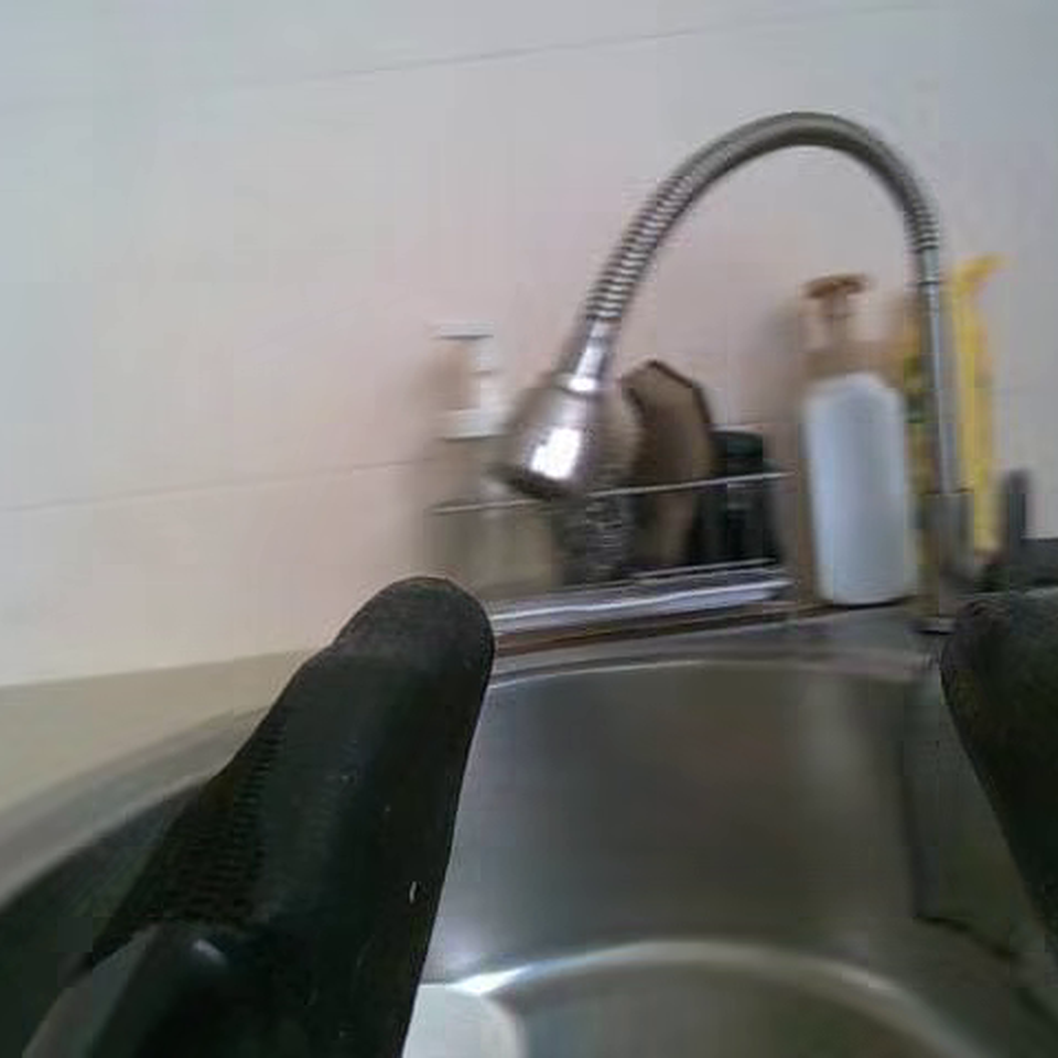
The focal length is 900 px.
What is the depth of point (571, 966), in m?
0.467
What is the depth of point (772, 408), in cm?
56.8
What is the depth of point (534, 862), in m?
0.472
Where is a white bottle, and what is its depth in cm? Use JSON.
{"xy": [856, 413], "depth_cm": 51.8}
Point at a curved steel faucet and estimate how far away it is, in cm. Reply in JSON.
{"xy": [565, 439], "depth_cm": 32.0}
